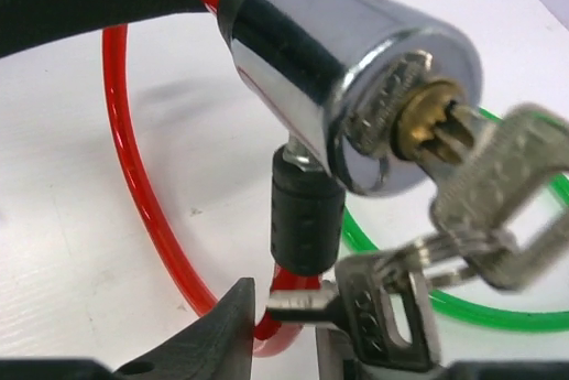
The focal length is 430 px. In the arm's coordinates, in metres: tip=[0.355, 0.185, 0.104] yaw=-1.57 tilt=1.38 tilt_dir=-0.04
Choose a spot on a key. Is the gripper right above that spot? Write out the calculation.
Key: pixel (533, 147)
Where the gripper would land: (284, 291)
Error right in the image ≈ 0.018 m
Error up in the image ≈ -0.014 m, after correcting for the viewing angle (in raw pixels, the point is above the landing spot)
Image right, in the arm's axes = (cos(yaw), sin(yaw)) = (cos(-1.57), sin(-1.57)) = (0.001, -1.000)
Image up, in the arm's axes = (-sin(yaw), cos(yaw)) = (1.000, 0.001)
Move = error right × image right + error up × image up = 0.018 × (0.001, -1.000) + (-0.014) × (1.000, 0.001) = (-0.014, -0.018) m
New position = tip + move = (0.355, 0.185) + (-0.014, -0.018) = (0.341, 0.167) m
Length of the move = √((-0.014)² + (-0.018)²) = 0.023 m
Lined up (within 0.02 m)? 0.023 ≥ 0.02, so no
